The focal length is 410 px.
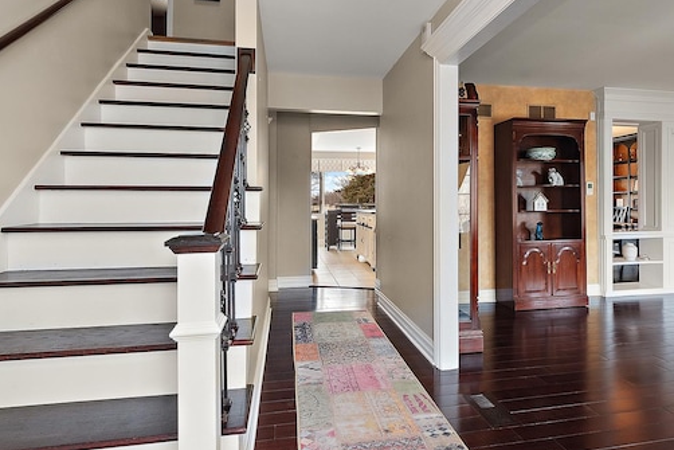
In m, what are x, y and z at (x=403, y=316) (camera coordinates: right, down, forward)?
(0.62, 0.84, 3.81)

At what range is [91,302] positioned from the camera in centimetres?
174

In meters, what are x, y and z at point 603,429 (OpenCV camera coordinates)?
(1.38, 1.05, 2.07)

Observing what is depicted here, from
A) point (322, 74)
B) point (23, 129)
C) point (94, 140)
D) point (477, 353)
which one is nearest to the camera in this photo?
point (23, 129)

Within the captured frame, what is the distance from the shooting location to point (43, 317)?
171 cm

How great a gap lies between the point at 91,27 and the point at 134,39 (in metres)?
1.04

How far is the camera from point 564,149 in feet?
16.1

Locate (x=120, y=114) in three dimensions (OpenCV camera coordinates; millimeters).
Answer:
(-1463, -751, 2893)

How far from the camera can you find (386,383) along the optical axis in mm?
2662

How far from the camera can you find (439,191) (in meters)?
2.90

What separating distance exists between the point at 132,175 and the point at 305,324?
7.07 ft

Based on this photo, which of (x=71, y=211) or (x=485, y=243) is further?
(x=485, y=243)

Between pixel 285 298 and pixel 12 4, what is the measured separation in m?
3.74

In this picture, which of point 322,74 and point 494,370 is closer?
point 494,370

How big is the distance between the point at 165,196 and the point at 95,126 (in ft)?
2.65

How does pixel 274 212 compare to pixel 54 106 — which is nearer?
pixel 54 106

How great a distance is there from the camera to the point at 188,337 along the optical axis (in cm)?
122

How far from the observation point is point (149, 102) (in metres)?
2.99

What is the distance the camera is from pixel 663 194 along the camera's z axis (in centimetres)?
504

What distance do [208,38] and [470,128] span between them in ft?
13.1

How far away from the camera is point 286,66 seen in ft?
13.9

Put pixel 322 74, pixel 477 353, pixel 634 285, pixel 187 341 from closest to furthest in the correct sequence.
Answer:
pixel 187 341 → pixel 477 353 → pixel 322 74 → pixel 634 285

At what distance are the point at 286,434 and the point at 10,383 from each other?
1.19 meters
